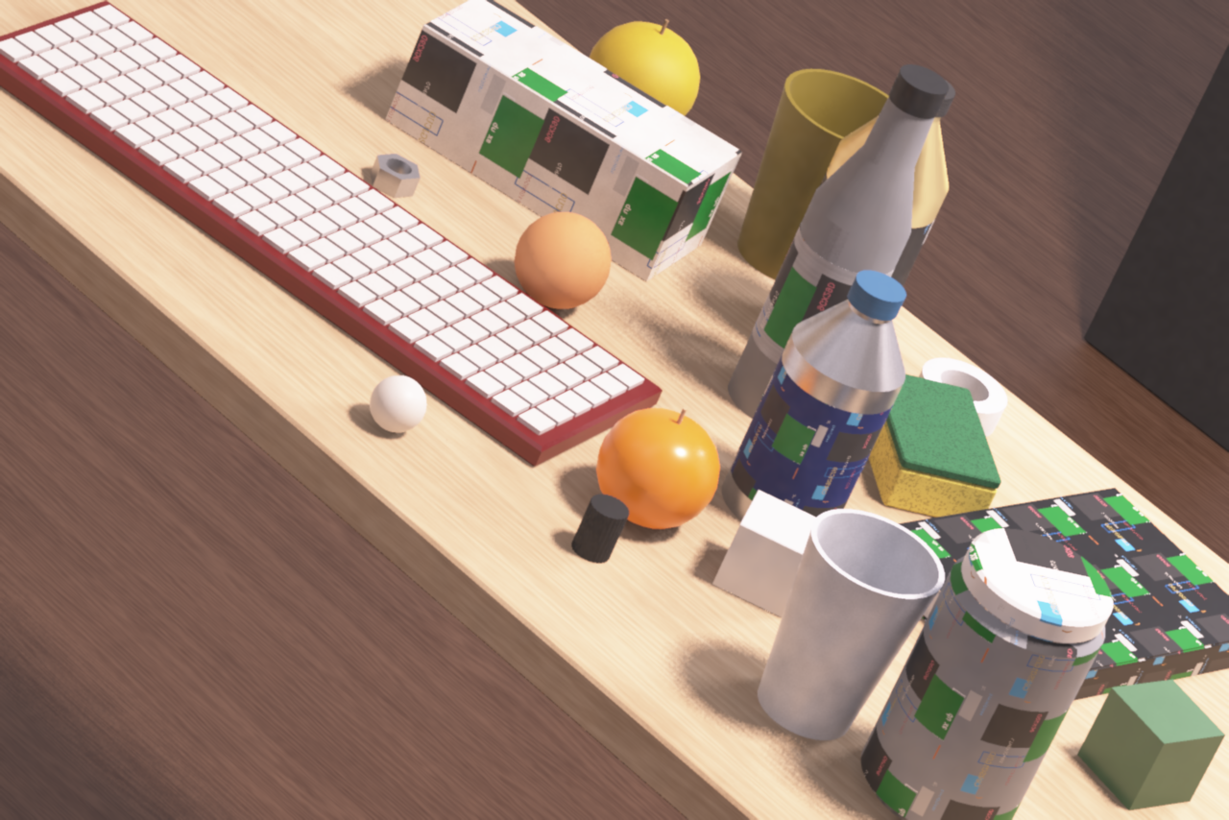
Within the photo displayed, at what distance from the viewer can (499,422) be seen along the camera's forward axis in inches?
117.21

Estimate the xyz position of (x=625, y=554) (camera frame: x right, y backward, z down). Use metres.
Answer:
(0.006, -2.934, 0.080)

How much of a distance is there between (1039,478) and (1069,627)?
43.4 cm

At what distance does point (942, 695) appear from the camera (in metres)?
2.775

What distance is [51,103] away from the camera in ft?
10.130

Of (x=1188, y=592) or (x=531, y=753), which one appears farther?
(x=531, y=753)

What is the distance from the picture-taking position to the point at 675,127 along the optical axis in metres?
3.216

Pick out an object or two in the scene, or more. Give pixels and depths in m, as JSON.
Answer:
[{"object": "jar", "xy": [988, 680], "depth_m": 2.759}, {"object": "ball", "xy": [397, 403], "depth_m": 2.931}]

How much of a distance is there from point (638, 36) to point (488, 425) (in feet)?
1.378

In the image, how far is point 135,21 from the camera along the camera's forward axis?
320.1cm

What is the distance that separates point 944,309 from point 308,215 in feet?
5.919

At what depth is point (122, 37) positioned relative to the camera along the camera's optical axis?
317.2cm

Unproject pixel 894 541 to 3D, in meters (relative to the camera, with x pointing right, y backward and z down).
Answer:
(0.150, -2.852, 0.070)

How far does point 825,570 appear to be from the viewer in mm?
2796

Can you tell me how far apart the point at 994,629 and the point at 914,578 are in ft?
0.350

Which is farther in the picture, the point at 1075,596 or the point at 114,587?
the point at 114,587

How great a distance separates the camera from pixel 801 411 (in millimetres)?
2966

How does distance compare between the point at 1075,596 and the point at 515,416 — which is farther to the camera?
the point at 515,416
